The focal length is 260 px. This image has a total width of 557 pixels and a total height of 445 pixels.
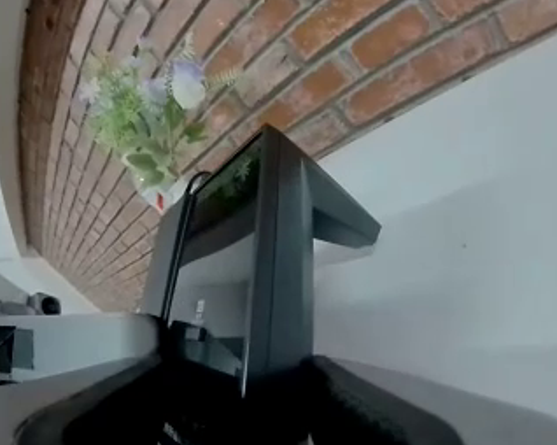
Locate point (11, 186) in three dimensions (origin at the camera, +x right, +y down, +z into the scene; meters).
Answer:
(-1.245, -0.183, 0.865)

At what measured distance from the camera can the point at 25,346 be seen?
0.080m

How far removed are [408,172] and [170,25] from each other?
1.397 feet

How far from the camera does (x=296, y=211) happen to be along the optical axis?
106mm

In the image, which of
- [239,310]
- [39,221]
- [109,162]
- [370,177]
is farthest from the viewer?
[39,221]

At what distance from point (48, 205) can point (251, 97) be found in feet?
4.129

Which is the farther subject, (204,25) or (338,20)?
(204,25)

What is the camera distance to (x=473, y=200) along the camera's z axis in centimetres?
17.5

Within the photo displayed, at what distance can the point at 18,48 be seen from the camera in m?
0.409

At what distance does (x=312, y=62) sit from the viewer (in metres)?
0.348

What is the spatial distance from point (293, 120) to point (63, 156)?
2.612ft

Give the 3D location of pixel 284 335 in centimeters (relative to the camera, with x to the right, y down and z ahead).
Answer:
(0.3, 4.0, 8.9)

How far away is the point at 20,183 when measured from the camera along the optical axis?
93.2 cm

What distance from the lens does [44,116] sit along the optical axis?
600mm

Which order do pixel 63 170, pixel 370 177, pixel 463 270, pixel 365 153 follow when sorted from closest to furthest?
pixel 463 270, pixel 370 177, pixel 365 153, pixel 63 170

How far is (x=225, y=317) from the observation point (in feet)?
0.302

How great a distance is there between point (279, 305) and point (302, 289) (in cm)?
1.2

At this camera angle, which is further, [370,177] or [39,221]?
[39,221]

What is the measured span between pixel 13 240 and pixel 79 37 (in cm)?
188.5

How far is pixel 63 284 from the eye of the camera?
6.346 feet

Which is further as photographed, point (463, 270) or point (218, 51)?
point (218, 51)

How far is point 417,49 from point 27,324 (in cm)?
45.2

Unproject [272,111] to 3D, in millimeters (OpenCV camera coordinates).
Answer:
(-7, -182, 415)
